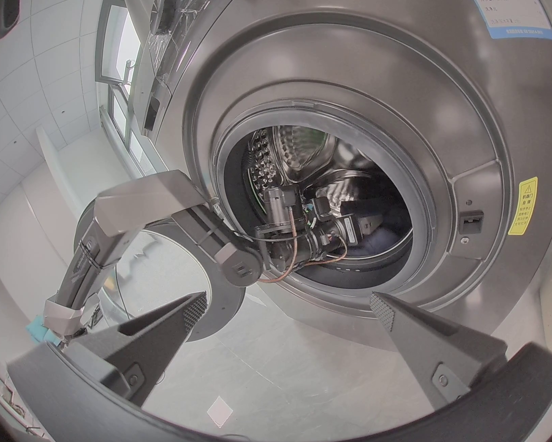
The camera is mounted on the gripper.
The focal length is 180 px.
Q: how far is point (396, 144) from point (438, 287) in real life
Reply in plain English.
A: My estimate is 19.0 cm.
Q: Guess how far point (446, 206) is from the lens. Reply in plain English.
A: Approximately 11.1 cm.
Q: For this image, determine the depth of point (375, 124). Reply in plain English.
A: 10.9 cm, roughly.
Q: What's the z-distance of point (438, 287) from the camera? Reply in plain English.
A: 16.3 cm from the camera.
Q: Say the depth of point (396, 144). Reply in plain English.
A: The depth is 10.7 cm.
